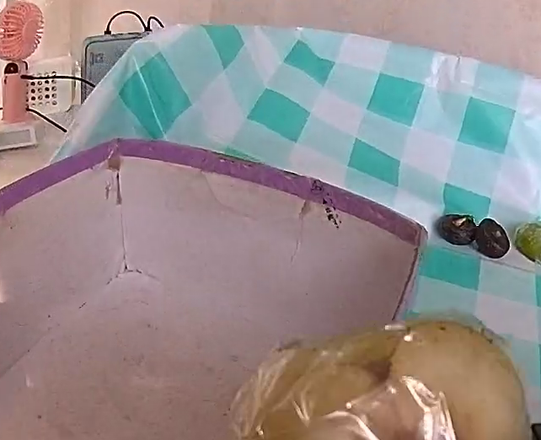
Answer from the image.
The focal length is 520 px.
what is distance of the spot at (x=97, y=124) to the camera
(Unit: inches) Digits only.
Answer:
15.3
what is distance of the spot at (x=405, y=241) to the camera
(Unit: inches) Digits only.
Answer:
11.6
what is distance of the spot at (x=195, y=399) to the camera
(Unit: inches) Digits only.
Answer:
12.6
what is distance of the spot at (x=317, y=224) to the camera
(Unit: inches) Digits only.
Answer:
13.3
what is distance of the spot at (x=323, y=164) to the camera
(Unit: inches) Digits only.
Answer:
20.1
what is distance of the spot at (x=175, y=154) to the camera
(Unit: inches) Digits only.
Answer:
14.6
